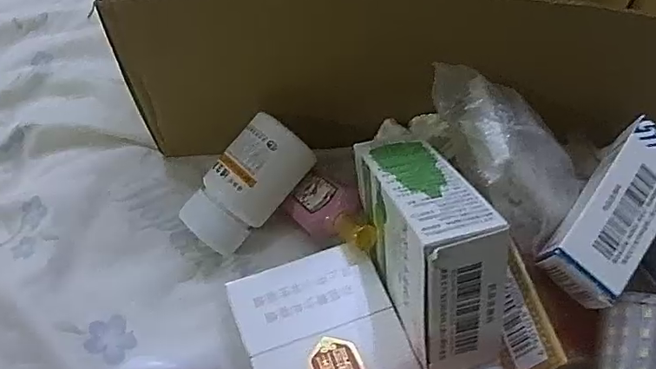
Q: To get to the white jar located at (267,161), must the cardboard box located at (441,251) move right or left in the picture?
A: Left.
Q: To get to the cardboard box located at (441,251), does the white jar need to travel up or down in the frame?
A: Down.
Q: Is the white jar wider than 2.3 inches across? Answer yes or no.
A: No.
